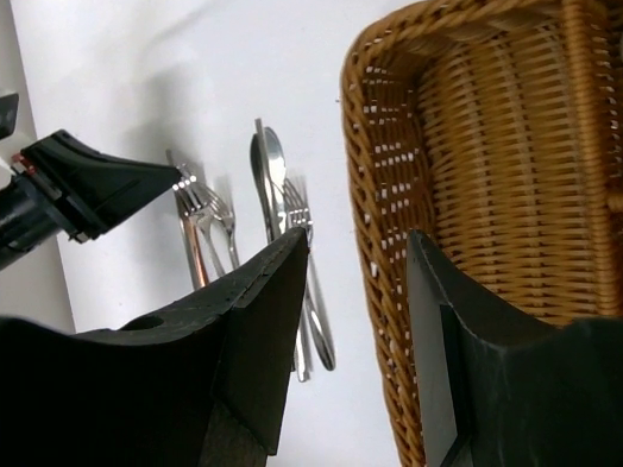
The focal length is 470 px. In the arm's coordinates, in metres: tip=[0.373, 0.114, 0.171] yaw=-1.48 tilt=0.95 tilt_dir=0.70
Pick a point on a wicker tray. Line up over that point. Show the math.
Wicker tray: at (565, 170)
Going straight down, the gripper lands at: (526, 185)
Gap right in the image ~ 0.021 m
Gap up in the image ~ 0.009 m
Image right, in the arm's axes = (cos(yaw), sin(yaw)) = (cos(-1.48), sin(-1.48)) = (0.091, -0.996)
Image up, in the arm's axes = (-sin(yaw), cos(yaw)) = (0.996, 0.091)
Move = gap right * image right + gap up * image up = 0.021 * (0.091, -0.996) + 0.009 * (0.996, 0.091) = (0.011, -0.020) m
New position = tip + move = (0.373, 0.114) + (0.011, -0.020) = (0.384, 0.094) m
Distance to move = sqrt(0.011**2 + (-0.020)**2) = 0.023 m
Lined up to begin with (within 0.02 m)? 0.023 >= 0.02, so no
